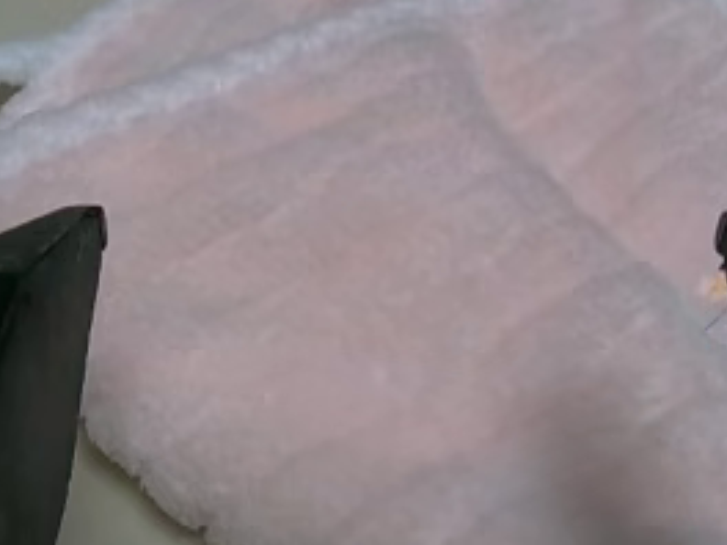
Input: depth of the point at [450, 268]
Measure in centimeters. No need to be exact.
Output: I'd say 21 cm.
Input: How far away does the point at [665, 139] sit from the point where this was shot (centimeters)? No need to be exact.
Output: Approximately 24 cm.
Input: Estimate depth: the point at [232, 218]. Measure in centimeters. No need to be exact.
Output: Maybe 21 cm.
